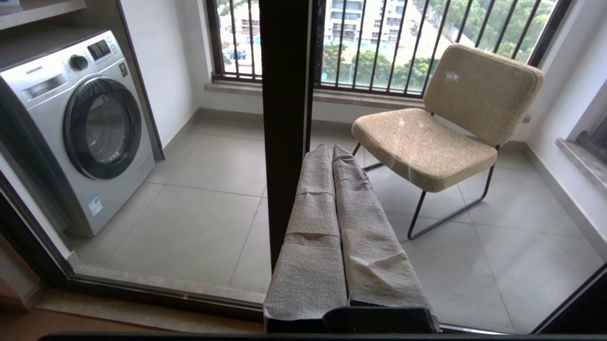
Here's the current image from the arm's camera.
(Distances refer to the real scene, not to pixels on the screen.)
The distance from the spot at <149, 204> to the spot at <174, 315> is 0.70 m.
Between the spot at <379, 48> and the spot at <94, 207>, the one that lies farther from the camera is the spot at <379, 48>.
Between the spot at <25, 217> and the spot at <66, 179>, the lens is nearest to the spot at <25, 217>.
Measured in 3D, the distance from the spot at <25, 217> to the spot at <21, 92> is 0.42 m.
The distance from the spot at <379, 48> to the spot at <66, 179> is 1.85 m.
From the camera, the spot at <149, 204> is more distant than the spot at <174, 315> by 0.47 m.
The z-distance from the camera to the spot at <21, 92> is 1.03 m.
